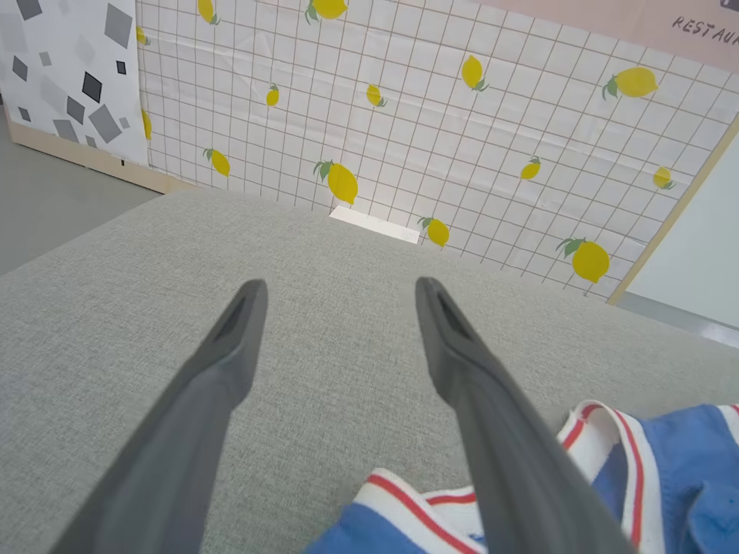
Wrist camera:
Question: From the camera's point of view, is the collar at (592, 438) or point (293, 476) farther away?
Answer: collar at (592, 438)

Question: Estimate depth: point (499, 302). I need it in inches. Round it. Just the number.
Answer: 14

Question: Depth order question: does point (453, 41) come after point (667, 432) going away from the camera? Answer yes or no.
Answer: Yes.

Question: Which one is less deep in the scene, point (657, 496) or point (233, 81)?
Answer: point (657, 496)

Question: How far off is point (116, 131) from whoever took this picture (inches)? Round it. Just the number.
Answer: 38

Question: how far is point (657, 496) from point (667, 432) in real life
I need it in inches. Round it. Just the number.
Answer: 2

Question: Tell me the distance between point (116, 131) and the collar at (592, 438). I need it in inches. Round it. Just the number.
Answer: 48

